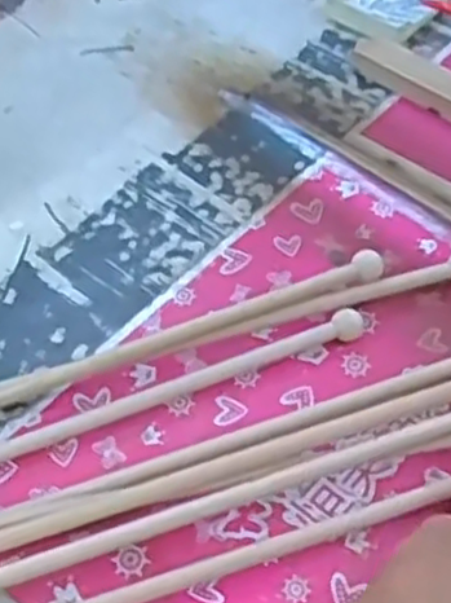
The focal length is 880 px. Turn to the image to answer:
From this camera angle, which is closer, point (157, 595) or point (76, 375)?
point (157, 595)

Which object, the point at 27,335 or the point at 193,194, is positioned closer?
the point at 27,335

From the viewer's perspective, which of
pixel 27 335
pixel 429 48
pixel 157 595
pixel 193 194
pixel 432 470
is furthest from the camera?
pixel 429 48

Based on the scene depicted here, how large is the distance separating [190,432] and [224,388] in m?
0.033

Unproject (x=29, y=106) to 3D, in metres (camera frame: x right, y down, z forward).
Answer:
(-0.149, -0.147, 0.662)

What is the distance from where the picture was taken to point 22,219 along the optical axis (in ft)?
1.934

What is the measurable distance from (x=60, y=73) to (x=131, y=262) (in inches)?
8.22

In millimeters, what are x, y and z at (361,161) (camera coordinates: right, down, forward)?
(93, -97, 618)

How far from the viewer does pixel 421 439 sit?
46.7 centimetres

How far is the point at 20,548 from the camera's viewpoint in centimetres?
43.9

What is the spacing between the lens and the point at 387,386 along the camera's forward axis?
19.28 inches

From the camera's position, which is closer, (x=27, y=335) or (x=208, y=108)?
(x=27, y=335)

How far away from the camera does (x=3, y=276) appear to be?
56.0 cm

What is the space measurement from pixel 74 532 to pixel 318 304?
0.198 m

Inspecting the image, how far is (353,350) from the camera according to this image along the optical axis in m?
0.522

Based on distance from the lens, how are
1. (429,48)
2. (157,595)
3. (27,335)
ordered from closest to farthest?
1. (157,595)
2. (27,335)
3. (429,48)

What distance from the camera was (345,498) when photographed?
1.533ft

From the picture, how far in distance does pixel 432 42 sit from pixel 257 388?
0.341 metres

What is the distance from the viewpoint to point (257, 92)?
2.183 ft

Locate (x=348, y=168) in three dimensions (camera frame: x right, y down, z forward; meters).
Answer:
(0.084, -0.091, 0.614)

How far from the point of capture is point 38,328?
53.7cm

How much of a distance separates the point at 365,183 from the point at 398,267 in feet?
0.232

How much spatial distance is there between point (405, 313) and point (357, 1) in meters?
0.316
